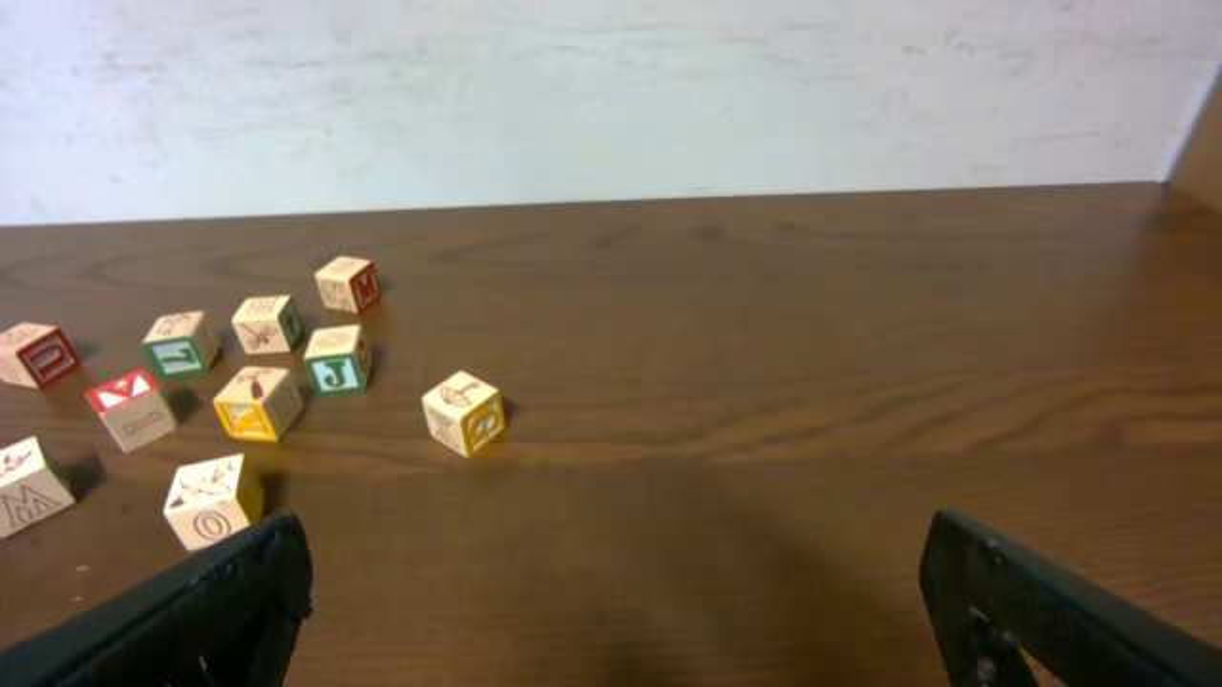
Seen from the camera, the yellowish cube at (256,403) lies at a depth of 33.6 centimeters.
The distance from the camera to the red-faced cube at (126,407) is 33.9 centimeters.
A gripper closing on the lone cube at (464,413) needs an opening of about 4.4 centimeters.
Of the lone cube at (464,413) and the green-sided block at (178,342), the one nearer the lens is the lone cube.
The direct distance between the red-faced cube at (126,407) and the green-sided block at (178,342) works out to 6.4 centimeters.
